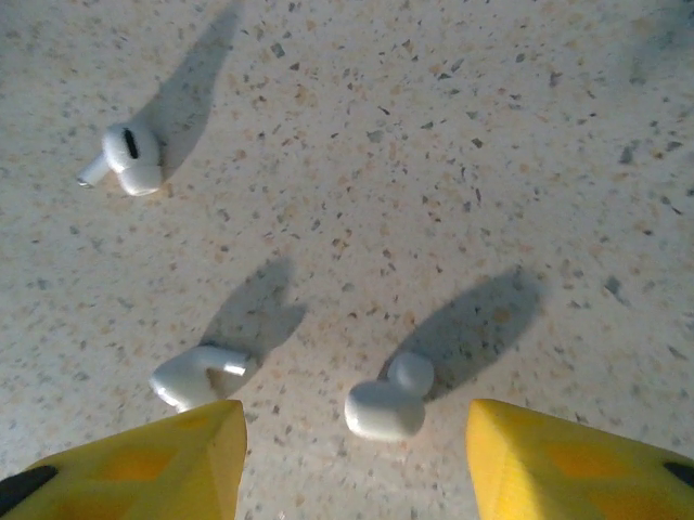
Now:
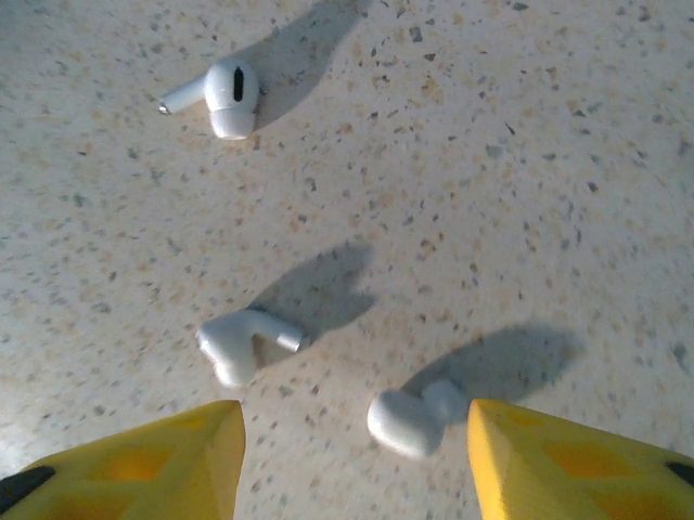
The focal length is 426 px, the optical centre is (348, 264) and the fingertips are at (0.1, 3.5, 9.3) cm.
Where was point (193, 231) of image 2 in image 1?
[138, 286]
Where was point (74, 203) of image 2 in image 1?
[38, 287]
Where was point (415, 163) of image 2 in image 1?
[308, 168]
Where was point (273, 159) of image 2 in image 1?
[187, 201]
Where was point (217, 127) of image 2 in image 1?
[128, 186]
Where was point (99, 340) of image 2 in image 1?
[85, 407]
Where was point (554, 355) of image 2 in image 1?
[489, 321]
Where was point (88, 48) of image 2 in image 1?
[20, 148]
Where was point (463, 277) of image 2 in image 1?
[380, 266]
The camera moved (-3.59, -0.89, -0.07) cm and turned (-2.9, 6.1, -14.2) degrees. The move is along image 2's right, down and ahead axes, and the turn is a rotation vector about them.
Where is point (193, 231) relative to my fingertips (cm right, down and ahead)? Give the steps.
Same point in image 1: (138, 286)
Lens distortion: small
Corrected for the turn = (138, 286) rotated by (2.9, -6.1, 14.2) degrees = (82, 204)
Disparity in x = 82 - 193 = -111 px
Pixels from centre = 82 - 348 = -266 px
Depth = (focal length * move right - pixels from centre * move ahead) / disparity = (426 * (-3.59) - (-266) * (-0.07)) / (-111) = (-1529.34 - 18.62) / (-111) = -1547.96 / (-111) = 13.9 cm
Right of the camera = (x - centre x) * depth / focal length = (193 - 348) * 13.9 / 426 = -5.1 cm
Down from the camera = (y - centre y) * depth / focal length = (231 - 264) * 13.9 / 426 = -1.1 cm
From the fingertips = (right, down, depth) - fingertips = (-5.1, -1.1, 13.9) - (0.1, 3.5, 9.3) = (-5.2, -4.6, 4.6) cm
Would the fingertips close on that exact spot? no
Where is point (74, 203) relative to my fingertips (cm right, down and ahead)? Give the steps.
Same point in image 1: (38, 287)
Lens distortion: small
Corrected for the turn = (38, 287) rotated by (2.9, -6.1, 14.2) degrees = (-31, 177)
Disparity in x = -31 - 74 = -105 px
Pixels from centre = -31 - 348 = -379 px
Depth = (focal length * move right - pixels from centre * move ahead) / disparity = (426 * (-3.59) - (-379) * (-0.07)) / (-105) = (-1529.34 - 26.53) / (-105) = -1555.87 / (-105) = 14.8 cm
Right of the camera = (x - centre x) * depth / focal length = (74 - 348) * 14.8 / 426 = -9.5 cm
Down from the camera = (y - centre y) * depth / focal length = (203 - 264) * 14.8 / 426 = -2.1 cm
From the fingertips = (right, down, depth) - fingertips = (-9.5, -2.1, 14.8) - (0.1, 3.5, 9.3) = (-9.6, -5.6, 5.5) cm
Would the fingertips close on that exact spot? no
